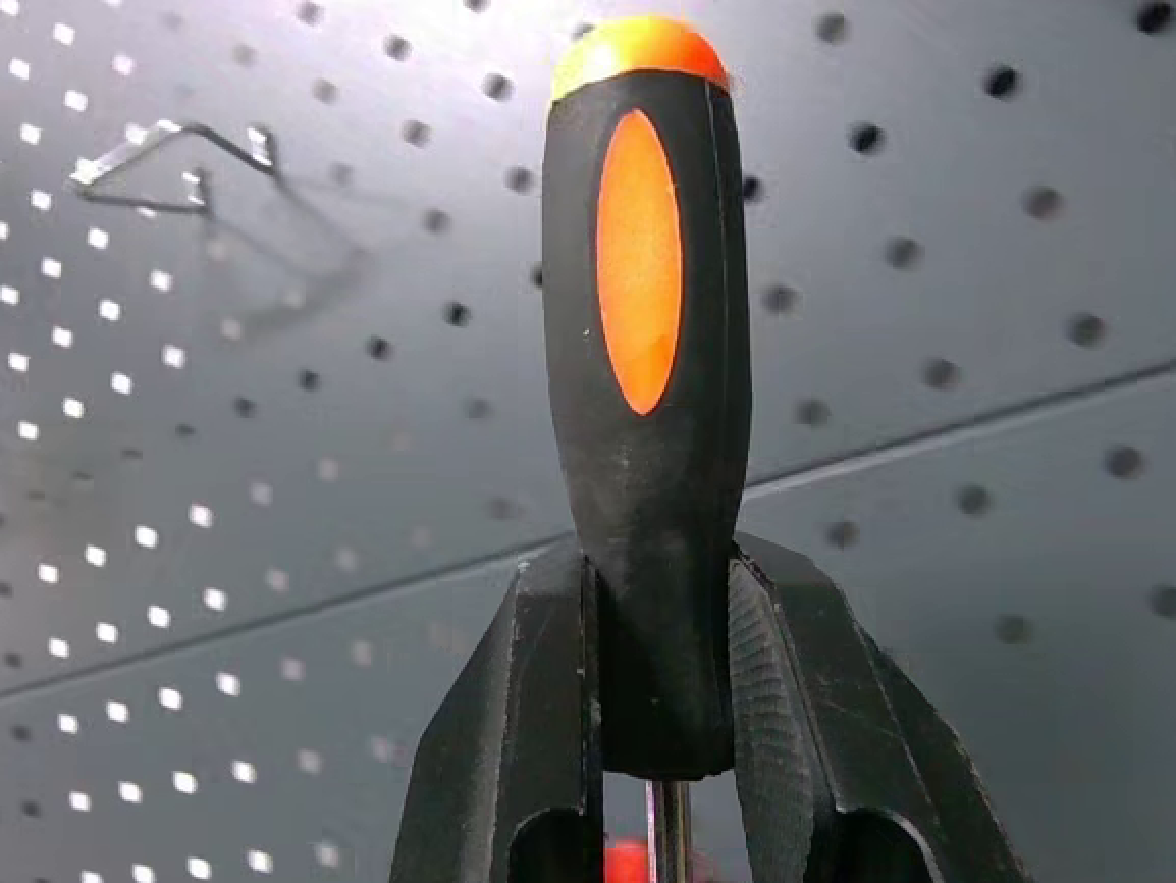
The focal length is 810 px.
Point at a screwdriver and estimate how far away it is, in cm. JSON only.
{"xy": [645, 235], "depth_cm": 8.5}
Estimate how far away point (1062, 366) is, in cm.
15.9
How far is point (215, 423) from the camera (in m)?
0.249
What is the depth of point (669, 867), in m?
0.094
